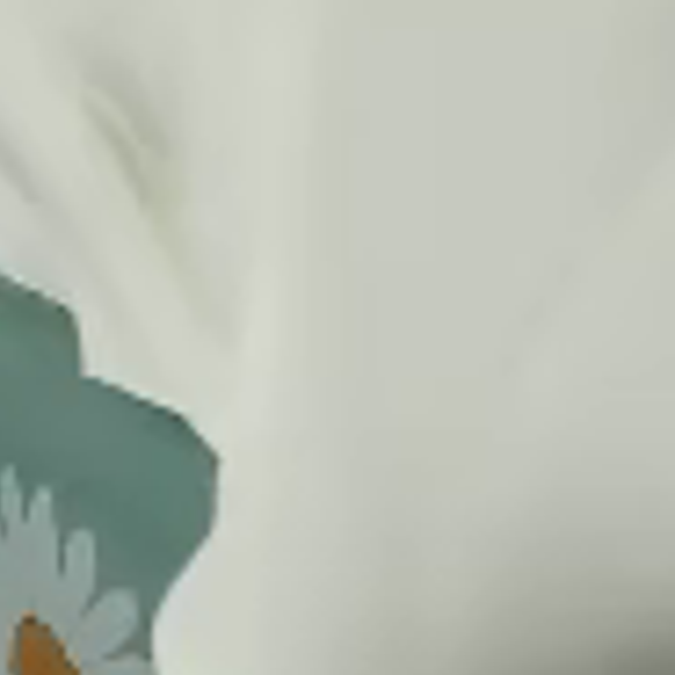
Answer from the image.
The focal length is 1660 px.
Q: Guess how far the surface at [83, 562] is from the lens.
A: Approximately 45.0 cm
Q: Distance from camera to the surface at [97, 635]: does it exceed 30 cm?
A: Yes
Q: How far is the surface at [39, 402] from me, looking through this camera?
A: Approximately 45.3 cm
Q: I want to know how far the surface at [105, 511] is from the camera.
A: Approximately 43.5 cm
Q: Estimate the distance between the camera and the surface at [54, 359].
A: Approximately 44.0 cm
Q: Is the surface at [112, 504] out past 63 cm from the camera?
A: No
